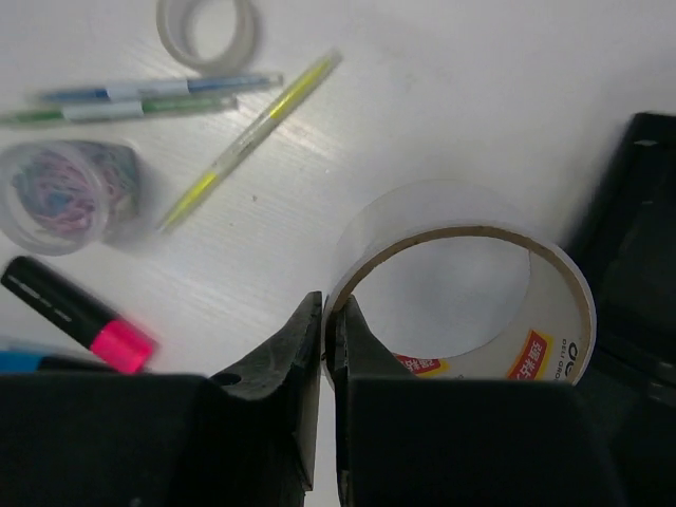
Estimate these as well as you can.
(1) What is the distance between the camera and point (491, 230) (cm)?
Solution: 12.4 centimetres.
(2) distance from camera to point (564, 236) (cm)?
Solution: 26.0 centimetres.
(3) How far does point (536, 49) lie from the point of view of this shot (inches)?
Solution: 9.4 inches.
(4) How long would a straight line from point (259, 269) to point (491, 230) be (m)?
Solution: 0.178 metres.
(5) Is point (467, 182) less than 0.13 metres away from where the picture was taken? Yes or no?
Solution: No.
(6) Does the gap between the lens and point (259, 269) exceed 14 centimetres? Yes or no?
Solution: Yes.
